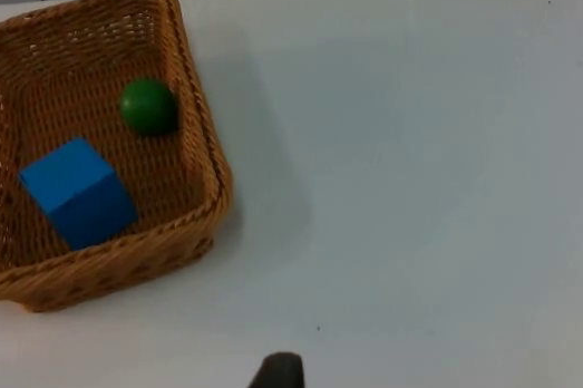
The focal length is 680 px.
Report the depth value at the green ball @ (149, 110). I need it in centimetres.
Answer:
52.7 cm.
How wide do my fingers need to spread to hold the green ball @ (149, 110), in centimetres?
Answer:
4.2 cm.
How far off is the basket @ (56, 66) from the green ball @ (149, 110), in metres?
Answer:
0.138 m.
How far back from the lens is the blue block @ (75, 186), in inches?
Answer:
17.5 in.
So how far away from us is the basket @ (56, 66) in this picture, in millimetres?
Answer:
604 mm.
